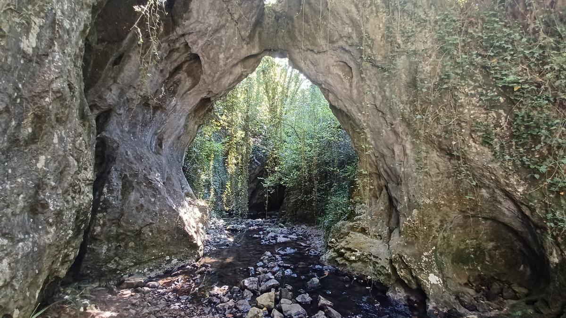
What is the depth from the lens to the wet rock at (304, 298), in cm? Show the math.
Opposite edges: (295, 298), (312, 298)
True size across the view ≈ 27.7 cm
Size in the image = 312 - 295 = 17 px
Focal length ≈ 290 px
Depth = focal length × true size / size in the image = 290 × 27.7 / 17 = 472.5 cm
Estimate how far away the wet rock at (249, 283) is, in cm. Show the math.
Opposite edges: (240, 284), (258, 284)
True size across the view ≈ 32.1 cm
Size in the image = 258 - 240 = 18 px
Depth = focal length × true size / size in the image = 290 × 32.1 / 18 = 517.2 cm
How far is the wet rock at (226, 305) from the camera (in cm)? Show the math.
Opposite edges: (216, 309), (235, 302)
True size across the view ≈ 30.4 cm
Size in the image = √((235 - 216)² + (309 - 302)²) = 20 px
Depth = focal length × true size / size in the image = 290 × 30.4 / 20 = 440.8 cm
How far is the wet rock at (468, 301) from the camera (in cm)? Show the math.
Opposite edges: (457, 295), (476, 307)
True size across the view ≈ 34.4 cm
Size in the image = √((476 - 457)² + (307 - 295)²) = 22 px
Depth = focal length × true size / size in the image = 290 × 34.4 / 22 = 453.5 cm
